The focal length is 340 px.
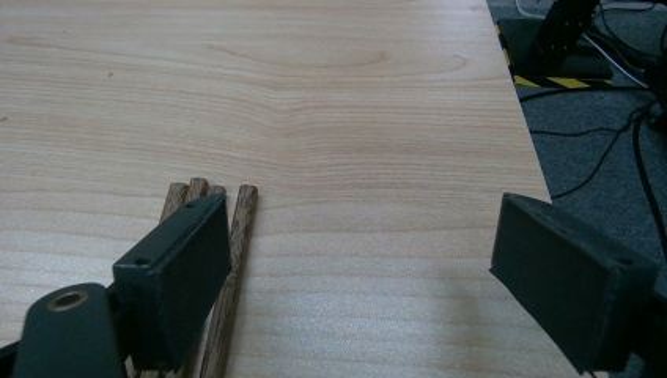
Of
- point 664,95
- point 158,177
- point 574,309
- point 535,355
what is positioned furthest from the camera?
point 664,95

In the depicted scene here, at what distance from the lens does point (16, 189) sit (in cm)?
13.7

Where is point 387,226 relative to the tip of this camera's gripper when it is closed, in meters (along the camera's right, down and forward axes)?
(0.012, 0.007, 0.015)

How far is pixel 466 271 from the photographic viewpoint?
0.385 ft

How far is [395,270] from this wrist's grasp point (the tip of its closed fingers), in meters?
0.026

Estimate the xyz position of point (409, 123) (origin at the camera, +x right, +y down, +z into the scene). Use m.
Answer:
(0.035, -0.030, 0.156)

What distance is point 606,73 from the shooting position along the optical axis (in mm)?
1073

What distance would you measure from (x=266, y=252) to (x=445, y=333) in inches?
2.55

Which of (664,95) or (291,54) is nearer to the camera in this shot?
(291,54)

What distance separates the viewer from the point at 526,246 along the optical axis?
8.0 centimetres

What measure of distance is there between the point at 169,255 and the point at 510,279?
0.266ft

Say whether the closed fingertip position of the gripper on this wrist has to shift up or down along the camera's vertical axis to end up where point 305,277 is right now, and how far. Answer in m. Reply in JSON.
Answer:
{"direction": "down", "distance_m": 0.024}

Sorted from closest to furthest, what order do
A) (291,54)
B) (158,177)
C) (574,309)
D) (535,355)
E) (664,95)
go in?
(574,309), (535,355), (158,177), (291,54), (664,95)

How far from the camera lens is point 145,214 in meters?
0.130

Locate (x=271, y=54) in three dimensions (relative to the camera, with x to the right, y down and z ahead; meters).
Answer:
(-0.033, -0.073, 0.185)

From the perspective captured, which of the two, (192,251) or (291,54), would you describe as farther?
(291,54)

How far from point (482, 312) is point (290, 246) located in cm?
6.8

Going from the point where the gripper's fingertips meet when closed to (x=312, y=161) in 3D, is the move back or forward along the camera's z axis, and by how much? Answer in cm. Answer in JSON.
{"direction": "forward", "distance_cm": 3.2}

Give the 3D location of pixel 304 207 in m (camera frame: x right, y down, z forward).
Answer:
(-0.011, 0.007, 0.132)

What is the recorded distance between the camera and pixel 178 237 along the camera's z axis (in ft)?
0.224

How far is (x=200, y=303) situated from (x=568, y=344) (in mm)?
77

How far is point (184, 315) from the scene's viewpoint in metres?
0.067

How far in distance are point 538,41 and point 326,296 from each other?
4.286ft

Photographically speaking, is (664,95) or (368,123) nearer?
(368,123)

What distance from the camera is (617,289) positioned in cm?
5.9

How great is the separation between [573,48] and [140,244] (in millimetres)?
1439

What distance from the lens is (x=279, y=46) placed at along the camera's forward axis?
18.9 cm
